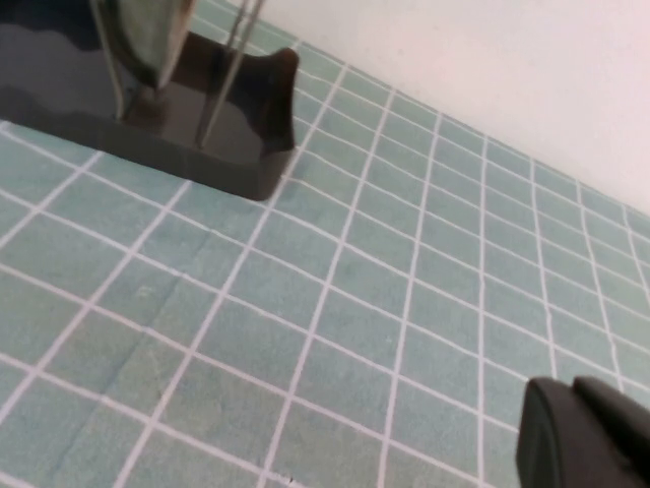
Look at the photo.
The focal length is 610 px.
Query: How far from the camera would you say the surface at <556, 438> is in cm? Number only.
Result: 9.4
Query: How much extra distance from the camera does the surface at <570, 308> have compared with the surface at <259, 300> in cm? Number only.
Result: 11.2
Query: If you stretched a string from the surface at <360, 230> straight to the surface at <570, 308>, how long would it be in cm? Number only.
Result: 15.7
Query: If you measured straight from the surface at <556, 438> to the surface at <491, 182> with a ruler, what would you get in cm? Number only.
Result: 43.8
Query: what is distance between the surface at <259, 300> and the surface at <169, 230>
Use cm. Number only.
Result: 6.0
